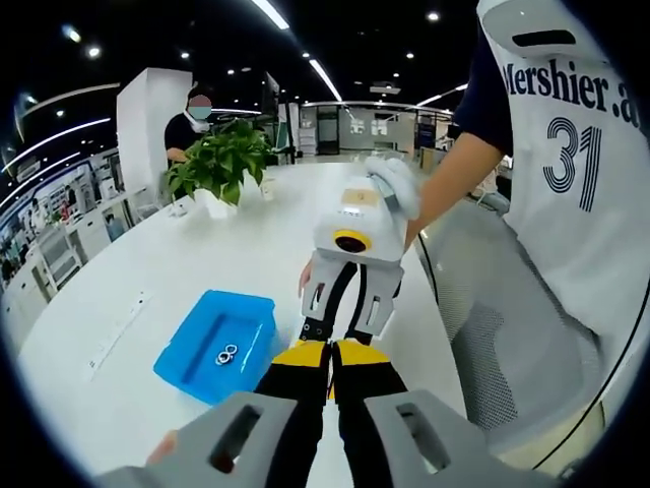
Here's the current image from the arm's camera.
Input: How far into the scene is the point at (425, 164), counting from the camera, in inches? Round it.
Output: roughly 168 in
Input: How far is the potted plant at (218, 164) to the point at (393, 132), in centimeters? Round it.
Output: roughly 597 cm
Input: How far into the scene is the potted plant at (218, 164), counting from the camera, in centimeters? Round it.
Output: roughly 54 cm
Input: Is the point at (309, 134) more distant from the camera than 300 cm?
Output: yes
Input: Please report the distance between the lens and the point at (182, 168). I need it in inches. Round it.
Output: roughly 21 in
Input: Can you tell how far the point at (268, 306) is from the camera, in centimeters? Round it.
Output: roughly 28 cm
